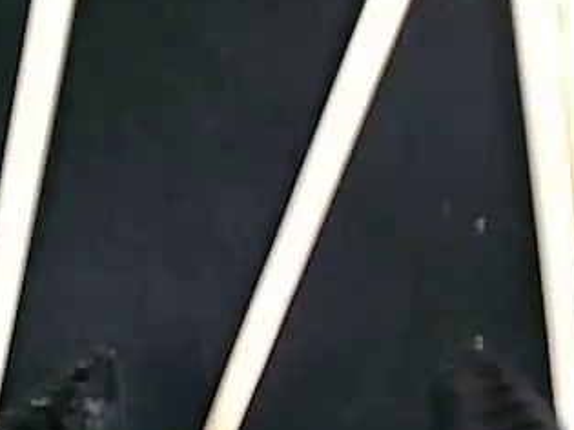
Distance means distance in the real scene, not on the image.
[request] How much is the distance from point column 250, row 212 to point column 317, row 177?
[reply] around 1.2 centimetres
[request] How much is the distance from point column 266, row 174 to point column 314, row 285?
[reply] around 2.2 centimetres
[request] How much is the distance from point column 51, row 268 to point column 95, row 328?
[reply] around 1.4 centimetres
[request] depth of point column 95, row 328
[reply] around 14.2 centimetres
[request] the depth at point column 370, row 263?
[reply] around 14.2 centimetres
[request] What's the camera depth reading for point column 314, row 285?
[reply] around 14.3 centimetres
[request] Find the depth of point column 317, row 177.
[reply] around 13.4 centimetres
